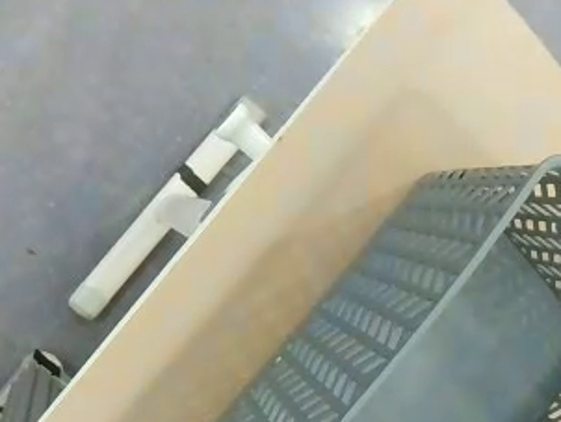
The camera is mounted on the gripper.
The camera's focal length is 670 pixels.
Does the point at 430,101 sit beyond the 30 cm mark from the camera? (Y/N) Y.
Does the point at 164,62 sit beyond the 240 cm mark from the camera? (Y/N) N.
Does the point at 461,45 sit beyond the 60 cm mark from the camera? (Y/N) N.
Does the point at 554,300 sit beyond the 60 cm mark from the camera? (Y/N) N.
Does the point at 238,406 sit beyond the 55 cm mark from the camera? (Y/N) N.
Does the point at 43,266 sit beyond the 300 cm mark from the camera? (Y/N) N.
